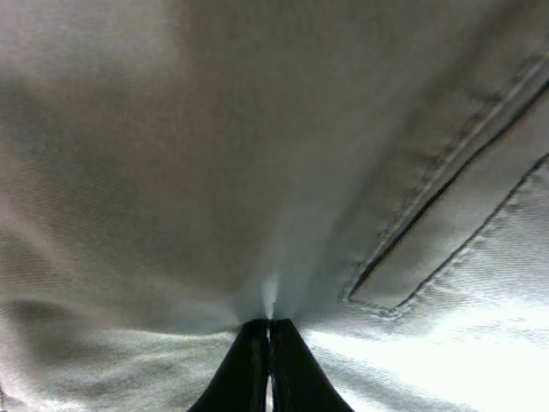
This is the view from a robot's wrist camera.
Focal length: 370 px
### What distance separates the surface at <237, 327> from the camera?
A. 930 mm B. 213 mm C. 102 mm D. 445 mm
C. 102 mm

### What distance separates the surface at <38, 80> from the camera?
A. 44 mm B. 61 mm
B. 61 mm

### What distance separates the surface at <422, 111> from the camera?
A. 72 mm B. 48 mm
A. 72 mm

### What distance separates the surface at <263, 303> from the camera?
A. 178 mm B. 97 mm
B. 97 mm

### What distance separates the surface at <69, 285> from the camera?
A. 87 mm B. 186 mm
A. 87 mm

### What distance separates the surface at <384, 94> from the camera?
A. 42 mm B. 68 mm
B. 68 mm

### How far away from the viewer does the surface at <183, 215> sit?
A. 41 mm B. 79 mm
B. 79 mm

